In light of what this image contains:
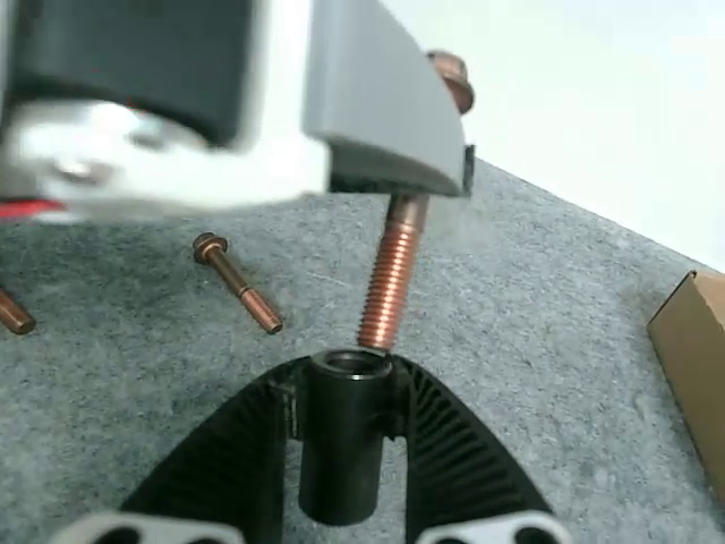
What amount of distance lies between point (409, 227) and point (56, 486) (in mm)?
172

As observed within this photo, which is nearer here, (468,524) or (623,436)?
(468,524)

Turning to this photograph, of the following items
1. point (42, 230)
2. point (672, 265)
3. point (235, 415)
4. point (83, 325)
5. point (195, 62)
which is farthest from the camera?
point (672, 265)

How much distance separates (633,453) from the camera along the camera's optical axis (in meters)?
0.258

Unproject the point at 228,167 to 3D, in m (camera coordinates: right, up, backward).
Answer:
(-0.020, 0.014, -0.068)

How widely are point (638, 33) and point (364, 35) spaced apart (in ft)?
1.255

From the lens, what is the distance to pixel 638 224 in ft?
1.422

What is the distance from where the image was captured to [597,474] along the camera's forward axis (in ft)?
0.802

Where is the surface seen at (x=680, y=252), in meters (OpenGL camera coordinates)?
(0.252, 0.017, -0.425)

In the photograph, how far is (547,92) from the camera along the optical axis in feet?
1.394

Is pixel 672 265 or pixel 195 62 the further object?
pixel 672 265

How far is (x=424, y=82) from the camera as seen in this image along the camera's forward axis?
0.299ft

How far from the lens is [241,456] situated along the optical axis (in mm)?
90

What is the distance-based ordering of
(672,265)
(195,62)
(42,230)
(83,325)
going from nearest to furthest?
(195,62), (83,325), (42,230), (672,265)

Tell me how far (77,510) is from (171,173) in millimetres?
180

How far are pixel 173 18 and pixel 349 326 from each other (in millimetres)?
232

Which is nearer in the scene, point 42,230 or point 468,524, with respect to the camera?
point 468,524

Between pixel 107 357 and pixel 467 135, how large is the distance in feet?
1.181

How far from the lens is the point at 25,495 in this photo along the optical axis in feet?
0.615

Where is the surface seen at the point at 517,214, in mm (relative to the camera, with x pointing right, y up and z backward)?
(115, 47, -416)

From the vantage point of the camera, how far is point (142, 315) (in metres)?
0.261

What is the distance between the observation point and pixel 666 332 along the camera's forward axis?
1.035 ft
